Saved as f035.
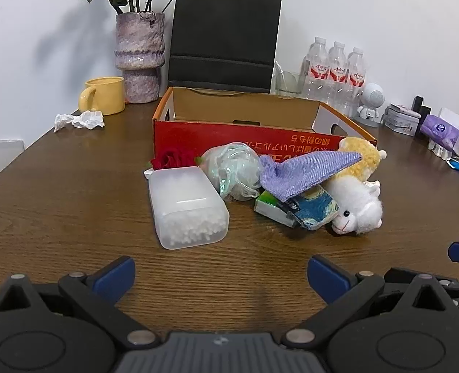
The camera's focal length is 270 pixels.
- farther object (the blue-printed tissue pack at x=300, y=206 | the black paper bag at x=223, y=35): the black paper bag
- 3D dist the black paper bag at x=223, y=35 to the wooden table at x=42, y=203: 21 inches
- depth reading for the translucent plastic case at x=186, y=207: 9 inches
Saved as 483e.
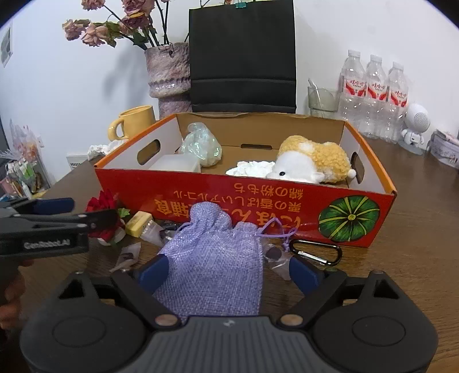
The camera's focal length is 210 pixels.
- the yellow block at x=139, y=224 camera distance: 9 inches
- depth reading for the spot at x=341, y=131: 13 inches
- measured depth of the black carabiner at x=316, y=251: 8 inches
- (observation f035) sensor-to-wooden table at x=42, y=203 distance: 11 inches
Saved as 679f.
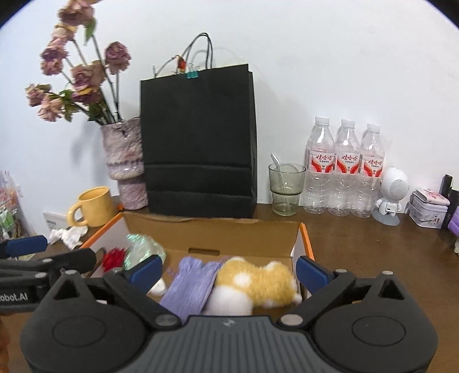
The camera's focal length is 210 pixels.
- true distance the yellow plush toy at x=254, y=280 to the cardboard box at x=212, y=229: 5 inches
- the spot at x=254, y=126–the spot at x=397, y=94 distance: 15 inches
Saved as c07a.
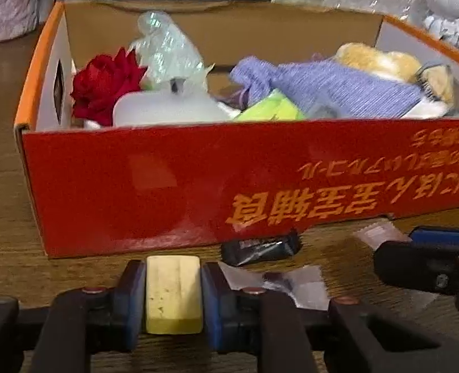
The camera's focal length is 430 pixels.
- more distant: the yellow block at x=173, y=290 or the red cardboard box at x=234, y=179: the red cardboard box
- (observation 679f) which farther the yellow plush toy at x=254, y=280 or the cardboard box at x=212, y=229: the cardboard box
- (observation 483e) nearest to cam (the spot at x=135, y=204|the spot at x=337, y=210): the spot at x=337, y=210
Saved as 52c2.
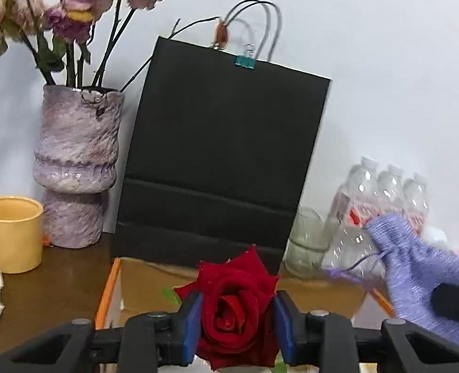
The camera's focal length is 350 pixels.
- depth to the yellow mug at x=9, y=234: 15 inches
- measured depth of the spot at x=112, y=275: 13 inches
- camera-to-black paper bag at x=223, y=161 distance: 19 inches
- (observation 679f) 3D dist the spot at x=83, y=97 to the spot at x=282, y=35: 18 inches
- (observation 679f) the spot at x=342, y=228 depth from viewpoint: 17 inches
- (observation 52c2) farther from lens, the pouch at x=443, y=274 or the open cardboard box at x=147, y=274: the open cardboard box
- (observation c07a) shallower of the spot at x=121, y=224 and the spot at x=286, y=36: the spot at x=121, y=224
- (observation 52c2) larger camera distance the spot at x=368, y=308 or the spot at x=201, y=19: the spot at x=201, y=19
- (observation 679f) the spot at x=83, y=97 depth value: 13 inches
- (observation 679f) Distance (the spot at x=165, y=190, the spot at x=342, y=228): 16 inches
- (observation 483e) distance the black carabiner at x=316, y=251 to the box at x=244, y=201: 3 inches
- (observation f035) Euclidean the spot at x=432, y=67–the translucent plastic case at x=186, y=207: 40 inches
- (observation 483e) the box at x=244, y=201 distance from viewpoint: 8 inches
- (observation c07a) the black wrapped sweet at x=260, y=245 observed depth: 8 inches
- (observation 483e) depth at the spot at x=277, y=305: 6 inches
